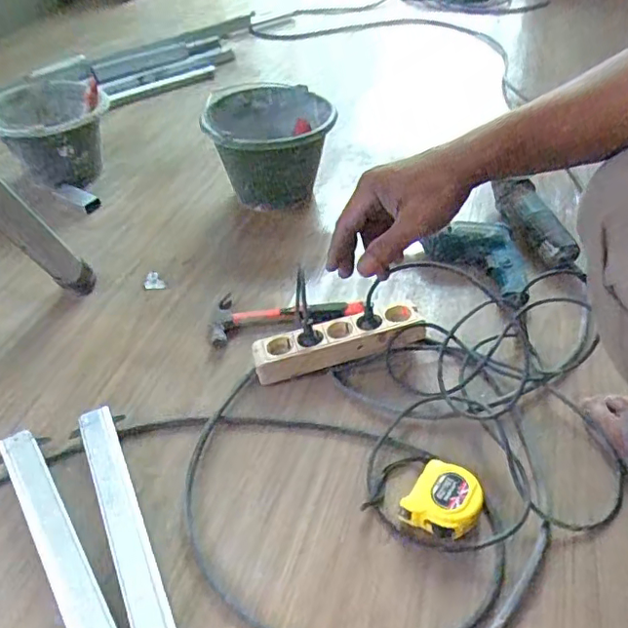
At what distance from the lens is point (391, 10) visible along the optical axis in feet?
6.554

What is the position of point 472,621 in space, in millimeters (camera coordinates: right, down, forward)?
(161, 312, 565)

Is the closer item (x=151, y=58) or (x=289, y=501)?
(x=289, y=501)

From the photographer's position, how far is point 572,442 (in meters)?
0.708

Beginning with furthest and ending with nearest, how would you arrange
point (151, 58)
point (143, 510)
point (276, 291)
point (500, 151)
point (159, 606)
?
point (151, 58), point (276, 291), point (143, 510), point (159, 606), point (500, 151)

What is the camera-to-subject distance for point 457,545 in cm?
60.8

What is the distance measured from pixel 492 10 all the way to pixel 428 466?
2.079 meters

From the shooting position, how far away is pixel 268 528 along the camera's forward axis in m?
0.645

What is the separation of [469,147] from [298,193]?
0.679 meters

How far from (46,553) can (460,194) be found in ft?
1.834

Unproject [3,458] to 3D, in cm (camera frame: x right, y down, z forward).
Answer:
(-37.5, 17.5, 68.2)

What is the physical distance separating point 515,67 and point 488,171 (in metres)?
1.278

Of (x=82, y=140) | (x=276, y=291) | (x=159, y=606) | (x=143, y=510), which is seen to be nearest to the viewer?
(x=159, y=606)

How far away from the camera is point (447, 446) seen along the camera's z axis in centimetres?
70.9

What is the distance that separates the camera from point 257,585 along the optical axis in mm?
602

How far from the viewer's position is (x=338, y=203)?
1132 mm

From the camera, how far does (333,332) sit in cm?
79.8

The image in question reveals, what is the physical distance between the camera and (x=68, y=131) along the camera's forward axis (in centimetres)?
104.9

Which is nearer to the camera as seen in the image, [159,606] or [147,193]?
[159,606]

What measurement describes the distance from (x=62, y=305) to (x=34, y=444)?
0.912 feet

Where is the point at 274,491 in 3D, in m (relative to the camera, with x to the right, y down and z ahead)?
(-0.047, 0.212, 0.670)

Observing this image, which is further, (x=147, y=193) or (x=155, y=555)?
(x=147, y=193)

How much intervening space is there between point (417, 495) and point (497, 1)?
209.0 centimetres
